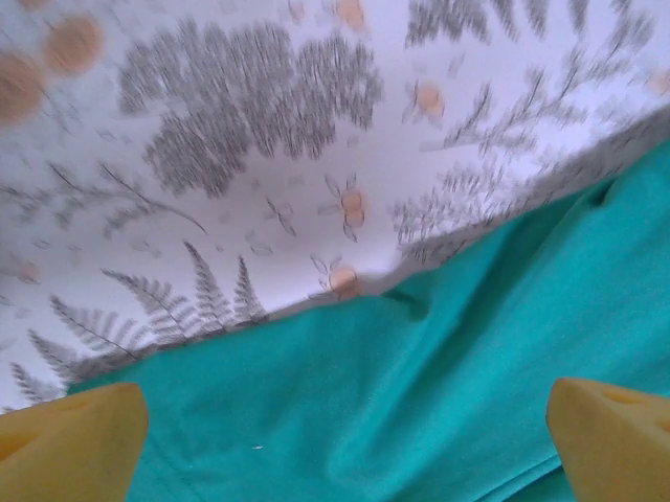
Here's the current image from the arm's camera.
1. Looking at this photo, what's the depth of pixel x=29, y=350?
Depth: 0.197 meters.
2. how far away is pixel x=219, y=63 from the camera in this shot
Depth: 0.200 meters.
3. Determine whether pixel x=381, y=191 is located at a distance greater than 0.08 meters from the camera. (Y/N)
Y
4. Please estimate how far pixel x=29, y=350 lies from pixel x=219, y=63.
0.169 meters
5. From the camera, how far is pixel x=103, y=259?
About 0.198 meters.
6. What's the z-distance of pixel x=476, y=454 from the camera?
About 0.173 meters from the camera.
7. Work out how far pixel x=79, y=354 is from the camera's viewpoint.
Pixel x=79, y=354 sits about 0.196 meters away.
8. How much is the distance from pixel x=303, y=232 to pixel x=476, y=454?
It comes to 0.124 meters.
